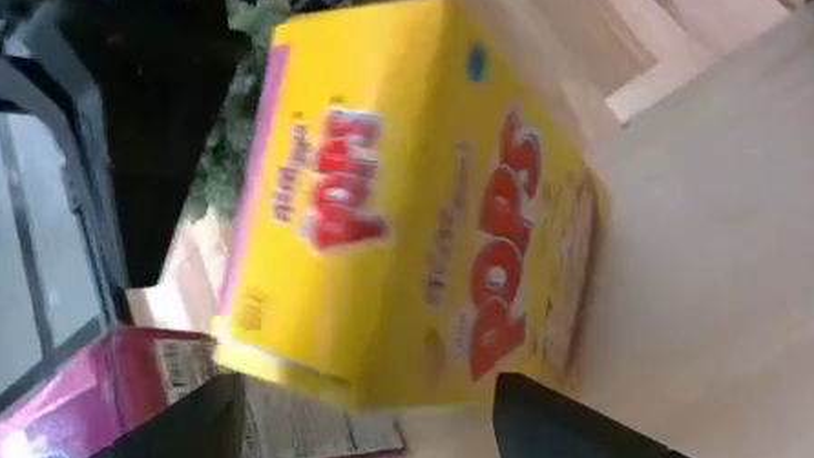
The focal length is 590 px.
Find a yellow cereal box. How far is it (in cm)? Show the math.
Position in the image: (415, 229)
Endpoints: (379, 407), (460, 4)
Size in pixels = √((460 - 379)² + (407 - 4)²) = 411 px
Actual size ≈ 7.1 cm
Depth = focal length · actual size / size in pixels = 590 · 7.1 / 411 = 10.2 cm
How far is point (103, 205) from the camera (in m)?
0.18
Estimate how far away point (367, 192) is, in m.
0.10
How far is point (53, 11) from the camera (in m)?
0.15
